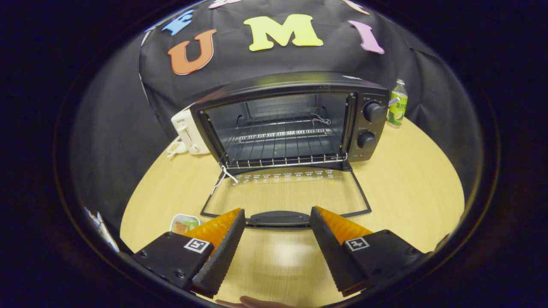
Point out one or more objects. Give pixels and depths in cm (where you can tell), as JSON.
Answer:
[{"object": "black toaster oven", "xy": [291, 122]}, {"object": "white appliance", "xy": [189, 133], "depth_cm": 30.9}, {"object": "green bottle", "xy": [397, 104]}, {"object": "wire rack", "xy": [282, 143]}, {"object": "wooden table", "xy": [411, 188]}]

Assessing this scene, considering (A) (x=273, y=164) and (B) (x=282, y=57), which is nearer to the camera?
(A) (x=273, y=164)

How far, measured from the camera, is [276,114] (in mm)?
408

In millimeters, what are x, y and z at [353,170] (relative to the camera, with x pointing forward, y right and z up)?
(254, 155, -24)

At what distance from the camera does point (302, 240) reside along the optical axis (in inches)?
6.55

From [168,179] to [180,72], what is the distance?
655 millimetres

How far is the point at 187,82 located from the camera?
0.51 metres

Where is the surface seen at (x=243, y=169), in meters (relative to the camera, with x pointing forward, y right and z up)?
(0.277, -0.067, -0.023)

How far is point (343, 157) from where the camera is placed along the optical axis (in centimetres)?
23.7

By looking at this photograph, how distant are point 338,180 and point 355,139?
3.67 inches

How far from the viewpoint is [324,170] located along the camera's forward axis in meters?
0.27

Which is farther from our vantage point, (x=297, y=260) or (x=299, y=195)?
(x=299, y=195)

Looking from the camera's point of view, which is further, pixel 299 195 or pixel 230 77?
pixel 230 77

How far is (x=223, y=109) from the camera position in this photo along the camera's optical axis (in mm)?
256

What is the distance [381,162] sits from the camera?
25.9cm

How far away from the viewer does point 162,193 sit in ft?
0.90

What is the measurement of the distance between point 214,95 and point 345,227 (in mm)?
260

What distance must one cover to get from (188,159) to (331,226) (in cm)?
42.0
